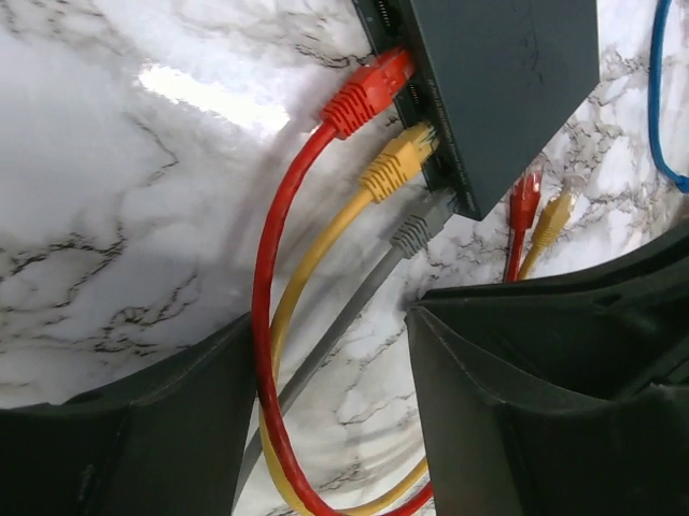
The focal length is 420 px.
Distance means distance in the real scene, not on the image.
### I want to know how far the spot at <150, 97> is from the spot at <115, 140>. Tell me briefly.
It comes to 1.4cm.

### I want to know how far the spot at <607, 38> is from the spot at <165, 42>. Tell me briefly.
It comes to 25.3cm.

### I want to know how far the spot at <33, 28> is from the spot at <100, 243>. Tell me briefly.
It comes to 5.1cm.

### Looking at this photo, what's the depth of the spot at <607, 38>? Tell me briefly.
It's roughly 24.3cm from the lens.

